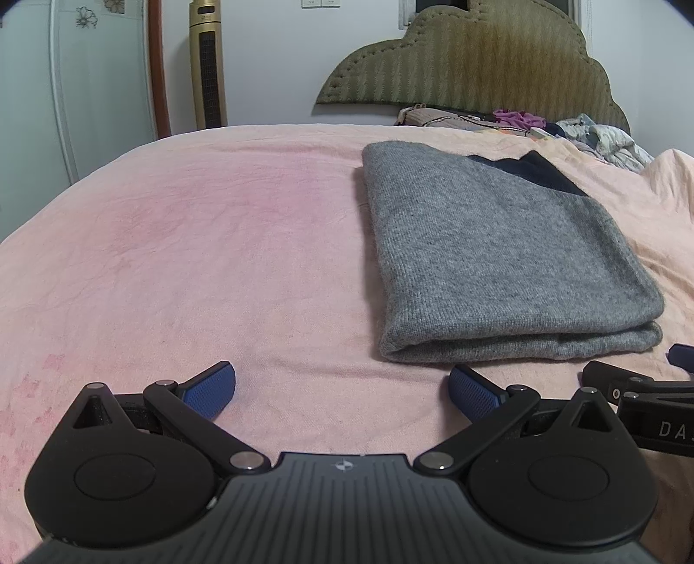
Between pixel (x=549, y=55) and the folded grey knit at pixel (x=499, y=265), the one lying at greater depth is pixel (x=549, y=55).
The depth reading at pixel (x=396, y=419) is 14.0 cm.
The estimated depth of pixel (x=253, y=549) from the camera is 3.7 cm.
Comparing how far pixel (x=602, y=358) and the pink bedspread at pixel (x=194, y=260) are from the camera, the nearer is pixel (x=602, y=358).
